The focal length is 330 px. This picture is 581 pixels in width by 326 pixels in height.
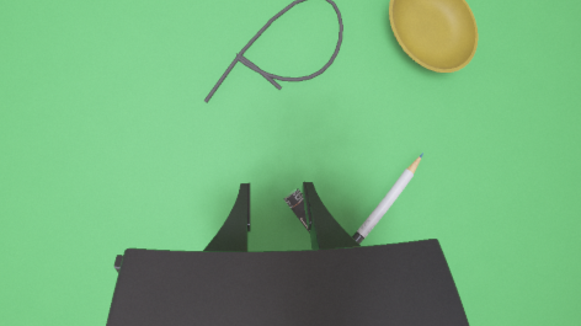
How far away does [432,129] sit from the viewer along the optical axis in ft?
0.90

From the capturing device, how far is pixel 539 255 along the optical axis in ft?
0.95

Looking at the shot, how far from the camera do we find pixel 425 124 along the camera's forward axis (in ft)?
0.90

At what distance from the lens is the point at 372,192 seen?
0.27 m

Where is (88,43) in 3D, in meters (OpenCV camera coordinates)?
(-0.186, -0.110, 0.250)

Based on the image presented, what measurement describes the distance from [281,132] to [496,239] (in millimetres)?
241

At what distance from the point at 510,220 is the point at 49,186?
17.85 inches

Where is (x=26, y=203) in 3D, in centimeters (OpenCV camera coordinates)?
(-25.8, 4.6, 25.0)

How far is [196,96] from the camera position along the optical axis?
0.26 m

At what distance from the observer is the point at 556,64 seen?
0.28 m

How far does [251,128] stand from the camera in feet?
0.86

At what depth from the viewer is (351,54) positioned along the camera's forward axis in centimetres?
26.7

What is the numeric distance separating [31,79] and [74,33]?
0.216 ft

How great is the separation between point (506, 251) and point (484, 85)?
0.17 metres
